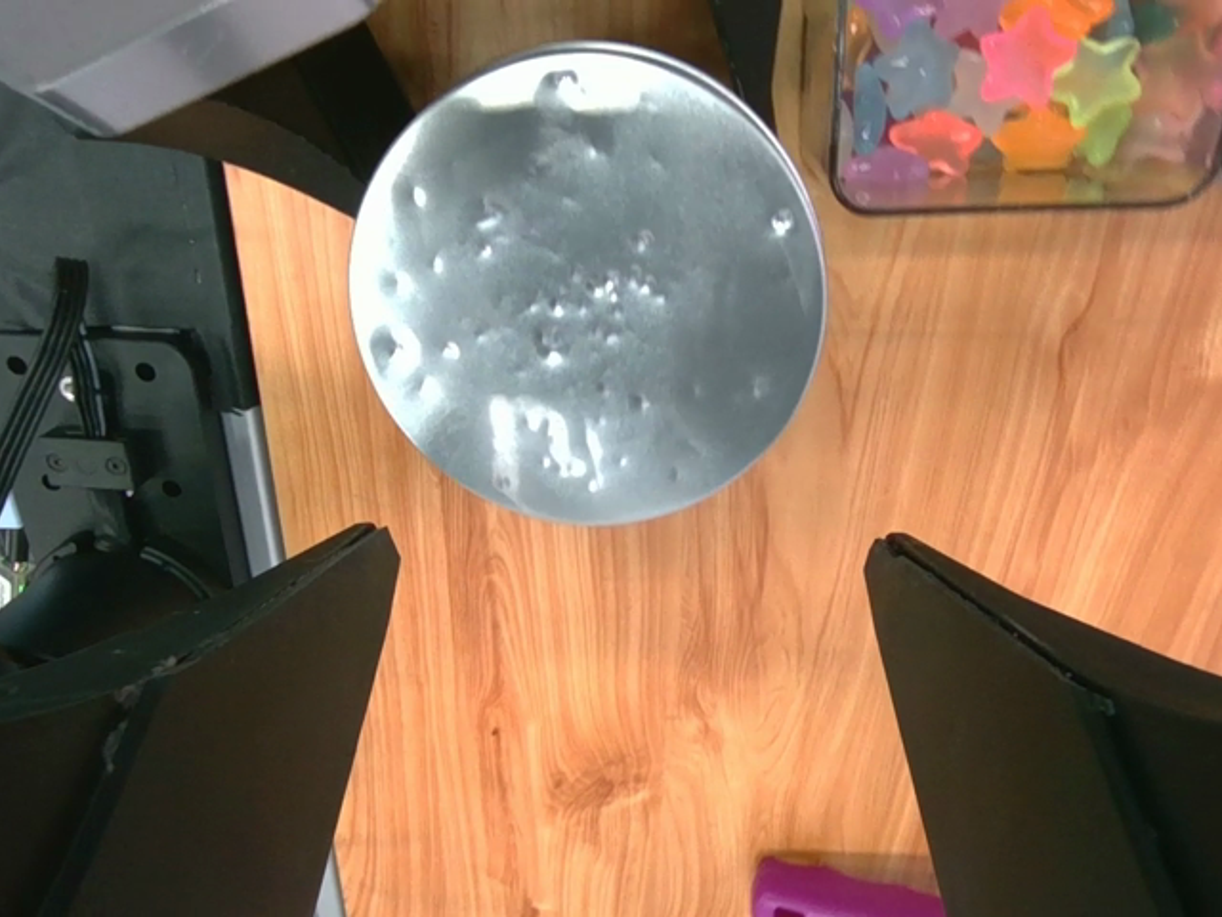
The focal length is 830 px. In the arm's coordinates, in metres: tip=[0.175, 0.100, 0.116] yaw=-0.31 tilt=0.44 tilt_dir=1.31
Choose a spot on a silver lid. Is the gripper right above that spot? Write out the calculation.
Silver lid: at (587, 287)
Spot straight below the gripper: (629, 522)
Gap right in the picture ≈ -0.007 m
Gap up in the picture ≈ 0.045 m
Picture right, in the arm's axes = (cos(yaw), sin(yaw)) = (cos(-0.31), sin(-0.31)) = (0.952, -0.305)
Picture up, in the arm's axes = (-sin(yaw), cos(yaw)) = (0.305, 0.952)
Move = gap right × picture right + gap up × picture up = -0.007 × (0.952, -0.305) + 0.045 × (0.305, 0.952) = (0.007, 0.045) m
New position = tip + move = (0.175, 0.100) + (0.007, 0.045) = (0.182, 0.145) m
Distance to move = √(0.007² + 0.045²) = 0.046 m
Lined up (within 0.02 m)? 0.046 ≥ 0.02, so no
